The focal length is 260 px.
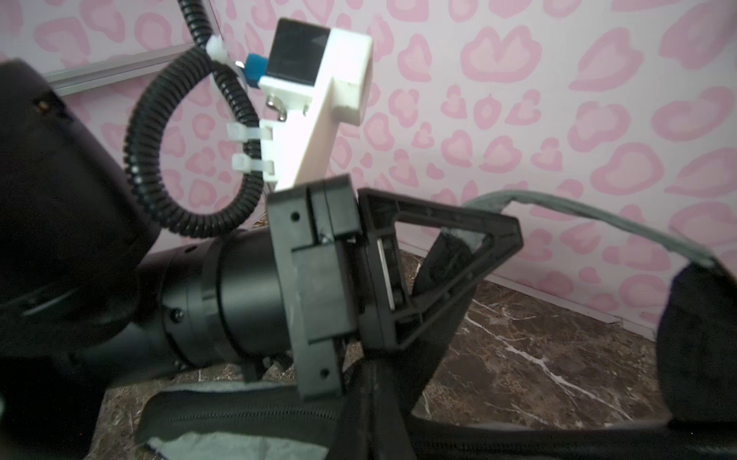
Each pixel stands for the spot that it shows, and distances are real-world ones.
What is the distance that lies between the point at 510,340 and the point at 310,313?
1.575 ft

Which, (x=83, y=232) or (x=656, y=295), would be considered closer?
(x=83, y=232)

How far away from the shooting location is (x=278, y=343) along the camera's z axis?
0.351 feet

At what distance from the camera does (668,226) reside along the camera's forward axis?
0.366 m

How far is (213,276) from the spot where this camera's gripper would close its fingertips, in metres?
0.070

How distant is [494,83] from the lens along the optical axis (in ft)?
1.246

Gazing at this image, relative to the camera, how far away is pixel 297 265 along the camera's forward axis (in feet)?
0.262

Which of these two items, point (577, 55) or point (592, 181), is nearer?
point (577, 55)

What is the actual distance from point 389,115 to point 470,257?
424 mm

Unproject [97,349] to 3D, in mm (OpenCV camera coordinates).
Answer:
(-106, 44, 101)

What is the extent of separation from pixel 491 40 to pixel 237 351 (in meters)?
0.446

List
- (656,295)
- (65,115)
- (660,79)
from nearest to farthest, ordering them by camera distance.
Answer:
(65,115) → (660,79) → (656,295)

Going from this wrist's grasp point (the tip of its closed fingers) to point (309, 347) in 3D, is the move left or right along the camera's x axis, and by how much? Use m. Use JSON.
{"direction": "left", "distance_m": 0.018}

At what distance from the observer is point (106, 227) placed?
85 mm

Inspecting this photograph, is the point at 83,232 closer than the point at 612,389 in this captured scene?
Yes

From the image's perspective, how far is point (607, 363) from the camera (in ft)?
1.341

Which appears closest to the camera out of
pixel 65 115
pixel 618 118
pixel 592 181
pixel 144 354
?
pixel 65 115

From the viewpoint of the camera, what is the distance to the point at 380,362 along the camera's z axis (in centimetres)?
9.6

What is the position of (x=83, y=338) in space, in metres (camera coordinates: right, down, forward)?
(-0.099, 0.035, 0.090)

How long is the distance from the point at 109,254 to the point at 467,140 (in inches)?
18.45

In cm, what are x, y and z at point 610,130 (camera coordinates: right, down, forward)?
(32.6, -12.5, 34.2)

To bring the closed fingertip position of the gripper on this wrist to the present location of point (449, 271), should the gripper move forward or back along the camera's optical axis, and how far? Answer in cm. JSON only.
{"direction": "forward", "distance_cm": 3.3}

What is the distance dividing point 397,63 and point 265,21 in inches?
11.54

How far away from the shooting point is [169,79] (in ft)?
0.327

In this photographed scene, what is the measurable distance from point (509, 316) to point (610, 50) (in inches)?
15.33

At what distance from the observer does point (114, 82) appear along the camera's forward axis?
1.516 ft

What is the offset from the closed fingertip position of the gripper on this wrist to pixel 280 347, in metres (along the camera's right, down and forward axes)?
(-0.036, -0.005, 0.013)
